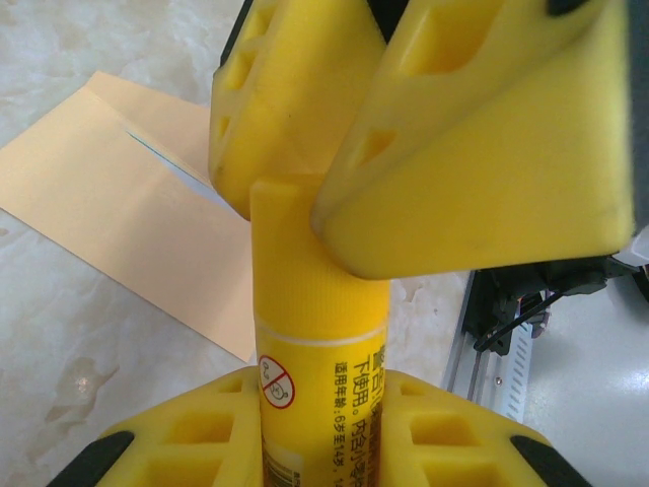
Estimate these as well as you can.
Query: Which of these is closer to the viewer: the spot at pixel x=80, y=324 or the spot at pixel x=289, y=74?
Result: The spot at pixel x=289, y=74
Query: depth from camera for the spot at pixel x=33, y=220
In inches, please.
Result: 10.1 inches
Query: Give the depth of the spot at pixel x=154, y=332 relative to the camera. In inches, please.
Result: 10.9 inches
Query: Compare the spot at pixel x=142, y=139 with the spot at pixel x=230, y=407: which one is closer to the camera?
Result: The spot at pixel x=230, y=407
